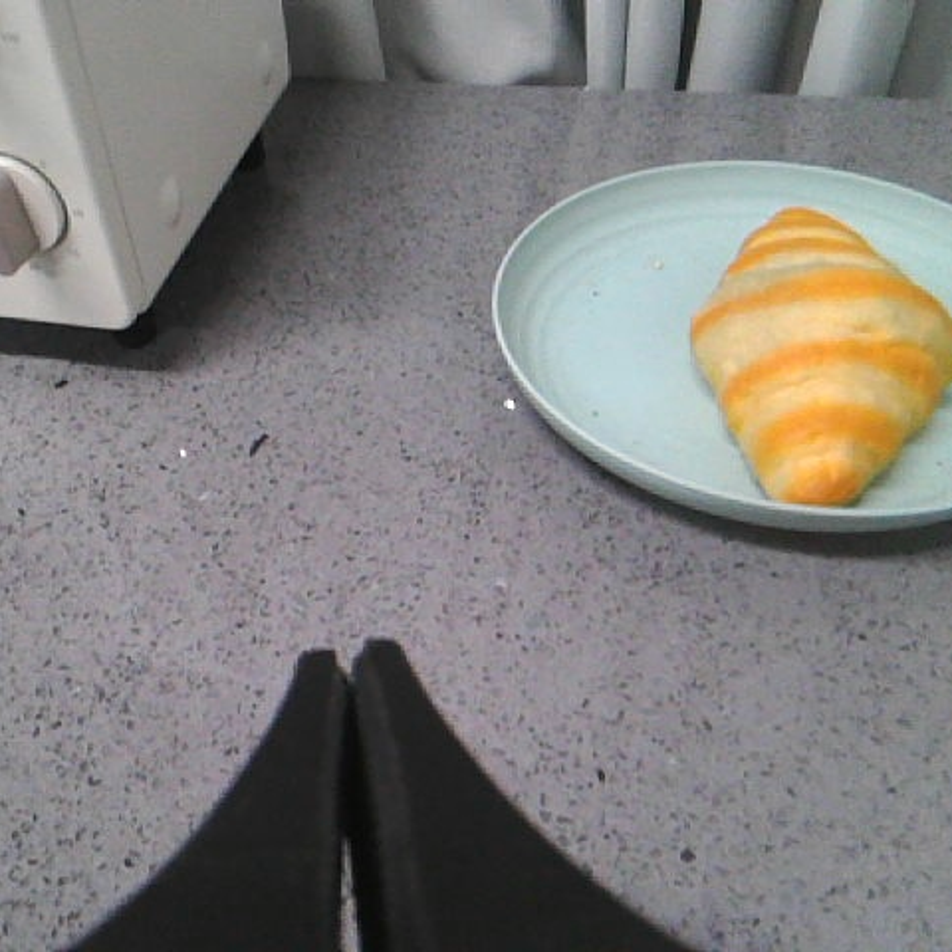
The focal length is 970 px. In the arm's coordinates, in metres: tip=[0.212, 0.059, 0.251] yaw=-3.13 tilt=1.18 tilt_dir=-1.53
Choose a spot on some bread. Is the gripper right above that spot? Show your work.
Bread: at (820, 350)
Where the gripper would land: below the picture
Offset right in the picture ≈ 0.140 m
Offset up in the picture ≈ 0.178 m
Picture right, in the arm's axes = (cos(yaw), sin(yaw)) = (cos(-3.13), sin(-3.13)) = (-1.000, -0.012)
Picture up, in the arm's axes = (-sin(yaw), cos(yaw)) = (0.012, -1.000)
Move = offset right × picture right + offset up × picture up = 0.140 × (-1.000, -0.012) + 0.178 × (0.012, -1.000) = (-0.138, -0.180) m
Target = tip + move = (0.212, 0.059) + (-0.138, -0.180) = (0.074, -0.121) m
Length of the move = √((-0.138)² + (-0.180)²) = 0.227 m
Lined up (within 0.02 m)? 0.227 ≥ 0.02, so no
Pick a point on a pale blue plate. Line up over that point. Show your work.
Pale blue plate: at (607, 318)
Where the gripper would land: below the picture
Offset right in the picture ≈ 0.094 m
Offset up in the picture ≈ 0.253 m
Picture right, in the arm's axes = (cos(yaw), sin(yaw)) = (cos(-3.13), sin(-3.13)) = (-1.000, -0.012)
Picture up, in the arm's axes = (-sin(yaw), cos(yaw)) = (0.012, -1.000)
Move = offset right × picture right + offset up × picture up = 0.094 × (-1.000, -0.012) + 0.253 × (0.012, -1.000) = (-0.091, -0.254) m
Target = tip + move = (0.212, 0.059) + (-0.091, -0.254) = (0.121, -0.195) m
Length of the move = √((-0.091)² + (-0.254)²) = 0.270 m
Already lined up (within 0.02 m)? 0.270 ≥ 0.02, so no
